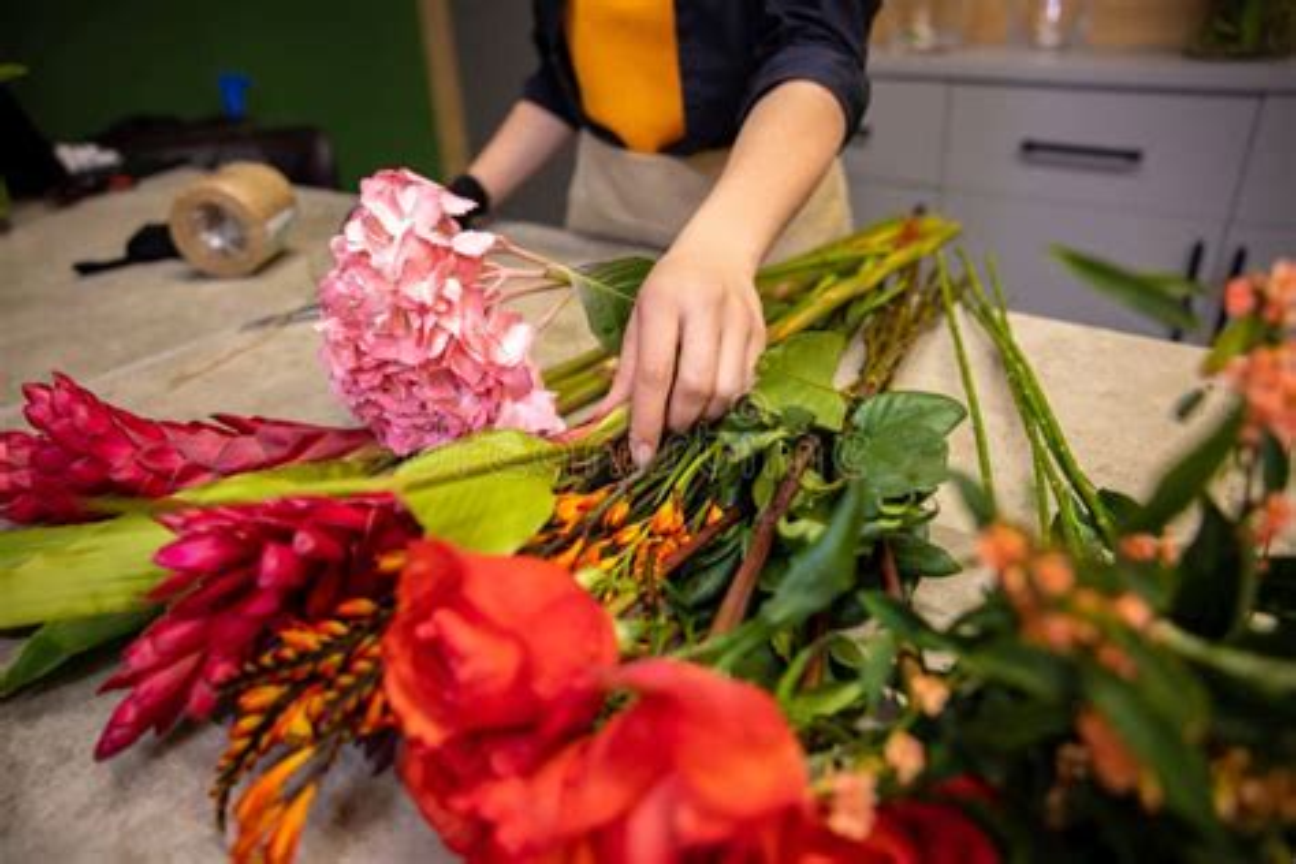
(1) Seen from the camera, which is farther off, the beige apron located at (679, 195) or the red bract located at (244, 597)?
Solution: The beige apron
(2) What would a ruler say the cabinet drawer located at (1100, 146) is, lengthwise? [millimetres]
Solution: Around 502 mm
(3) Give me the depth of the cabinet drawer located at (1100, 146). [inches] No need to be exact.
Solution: Around 67 in
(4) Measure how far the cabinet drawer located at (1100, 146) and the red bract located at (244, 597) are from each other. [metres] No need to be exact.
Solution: Around 1.64 m
